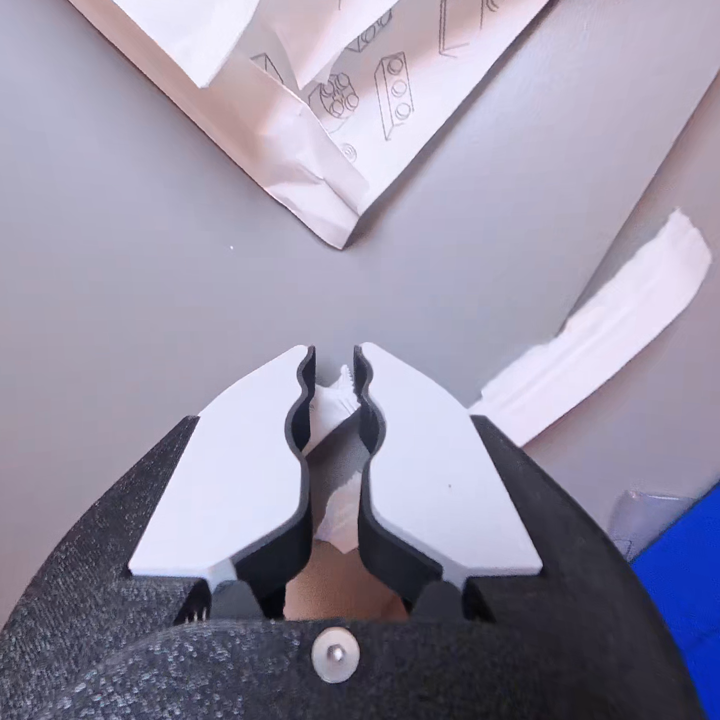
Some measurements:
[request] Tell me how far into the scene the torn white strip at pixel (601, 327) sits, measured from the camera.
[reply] 13.9 cm
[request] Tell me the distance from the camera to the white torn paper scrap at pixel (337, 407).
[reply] 16.2 cm
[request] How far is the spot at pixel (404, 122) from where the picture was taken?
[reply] 12.4 cm
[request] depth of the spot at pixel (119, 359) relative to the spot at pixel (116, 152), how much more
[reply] 3.0 cm
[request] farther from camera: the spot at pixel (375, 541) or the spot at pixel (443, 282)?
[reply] the spot at pixel (443, 282)
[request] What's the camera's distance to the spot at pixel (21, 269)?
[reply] 17.9 cm
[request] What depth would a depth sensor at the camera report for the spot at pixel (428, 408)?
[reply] 9.8 cm
